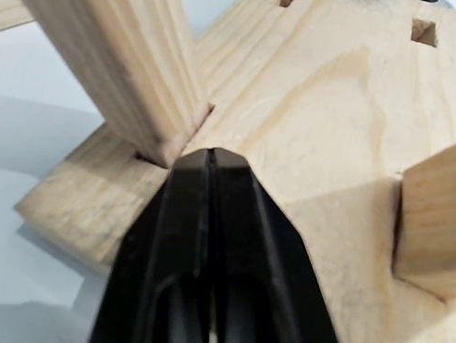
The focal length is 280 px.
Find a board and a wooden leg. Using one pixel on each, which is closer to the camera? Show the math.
Board: at (339, 82), depth ≈ 13.2 cm
Wooden leg: at (447, 235), depth ≈ 7.4 cm
Compare the depths: 7.4 < 13.2
Closer: wooden leg
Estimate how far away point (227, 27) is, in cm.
15.6
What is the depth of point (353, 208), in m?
0.094
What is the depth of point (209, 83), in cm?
12.7
